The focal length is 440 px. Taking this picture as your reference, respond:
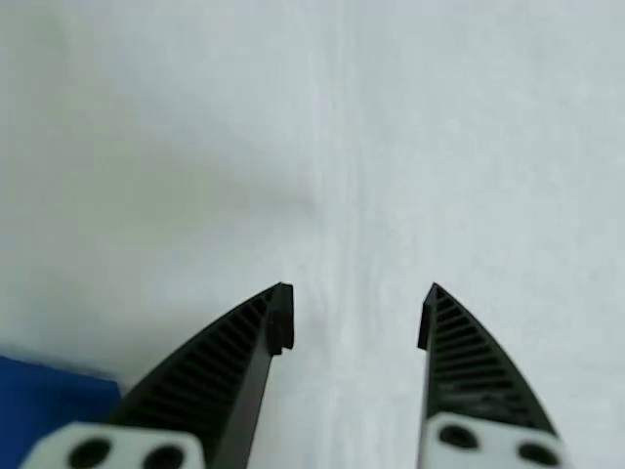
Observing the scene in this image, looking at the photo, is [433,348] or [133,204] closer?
[433,348]

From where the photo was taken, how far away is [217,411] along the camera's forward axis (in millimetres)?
85

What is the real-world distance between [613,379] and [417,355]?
0.252 feet

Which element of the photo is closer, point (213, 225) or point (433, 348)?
point (433, 348)

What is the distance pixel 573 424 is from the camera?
7.06 inches

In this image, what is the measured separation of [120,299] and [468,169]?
0.154m

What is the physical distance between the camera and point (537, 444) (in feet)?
0.242

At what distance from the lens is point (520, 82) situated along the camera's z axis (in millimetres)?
159

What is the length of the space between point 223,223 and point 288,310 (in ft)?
0.223

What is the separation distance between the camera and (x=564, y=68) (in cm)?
15.7

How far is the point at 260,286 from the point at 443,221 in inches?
3.10

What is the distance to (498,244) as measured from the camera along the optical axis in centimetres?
17.0

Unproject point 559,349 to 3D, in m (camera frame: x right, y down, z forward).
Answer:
(0.097, 0.045, 0.175)

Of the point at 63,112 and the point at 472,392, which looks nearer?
the point at 472,392

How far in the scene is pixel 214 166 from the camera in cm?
17.8

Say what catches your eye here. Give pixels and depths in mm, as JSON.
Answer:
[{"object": "table", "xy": [391, 117], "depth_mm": 166}]

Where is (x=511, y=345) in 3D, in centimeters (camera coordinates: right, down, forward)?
(7.9, 4.4, 17.7)

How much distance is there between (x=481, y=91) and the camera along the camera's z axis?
161 mm
